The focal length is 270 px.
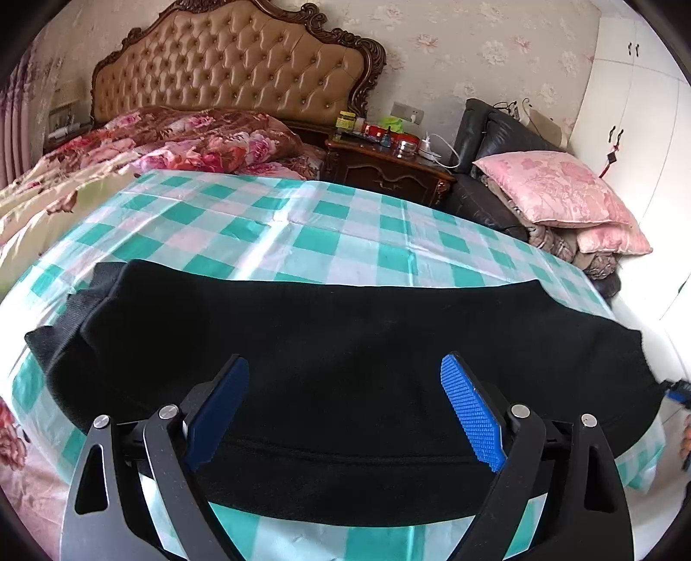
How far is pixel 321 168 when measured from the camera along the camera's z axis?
1092 millimetres

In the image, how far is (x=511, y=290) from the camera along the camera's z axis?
328 mm

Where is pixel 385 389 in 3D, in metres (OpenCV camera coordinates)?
(0.029, 0.082, 0.203)

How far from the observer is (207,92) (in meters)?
1.062

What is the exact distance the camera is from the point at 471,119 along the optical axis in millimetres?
1050

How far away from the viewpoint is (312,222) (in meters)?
0.400

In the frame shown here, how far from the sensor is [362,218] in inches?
17.59

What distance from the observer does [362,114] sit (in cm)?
120.1

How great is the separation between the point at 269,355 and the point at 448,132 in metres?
1.557

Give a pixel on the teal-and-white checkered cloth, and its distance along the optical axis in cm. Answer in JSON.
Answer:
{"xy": [311, 233], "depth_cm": 37.5}

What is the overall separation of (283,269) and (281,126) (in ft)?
3.423

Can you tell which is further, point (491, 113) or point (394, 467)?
point (491, 113)

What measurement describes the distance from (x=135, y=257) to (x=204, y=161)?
1.649 feet

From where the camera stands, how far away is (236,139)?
0.751 meters

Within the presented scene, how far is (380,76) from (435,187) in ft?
2.374

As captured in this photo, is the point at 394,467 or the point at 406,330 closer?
the point at 394,467

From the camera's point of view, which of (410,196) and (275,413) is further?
(410,196)

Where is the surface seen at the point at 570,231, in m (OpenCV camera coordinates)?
(0.855, -0.219, 0.753)
